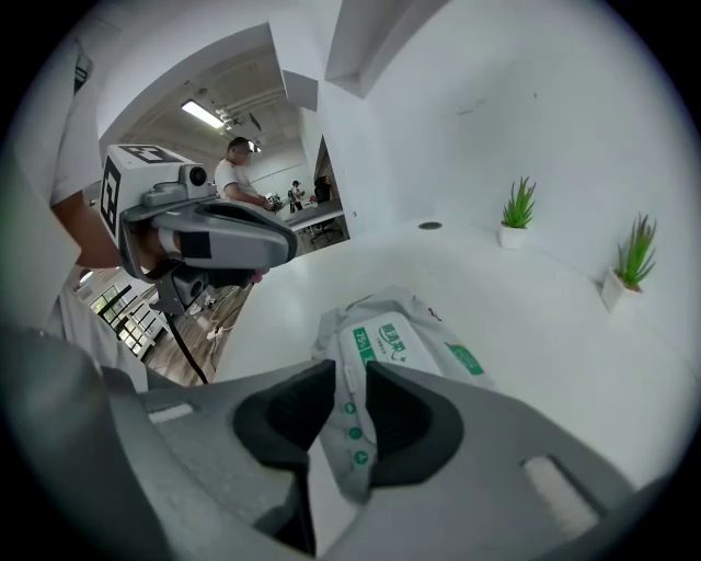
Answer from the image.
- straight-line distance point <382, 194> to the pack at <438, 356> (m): 0.906
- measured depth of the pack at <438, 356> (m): 0.118
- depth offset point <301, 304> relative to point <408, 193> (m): -0.341
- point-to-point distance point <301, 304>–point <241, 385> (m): 0.239
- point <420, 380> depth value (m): 0.076
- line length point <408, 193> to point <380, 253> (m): 0.435
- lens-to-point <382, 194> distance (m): 0.840
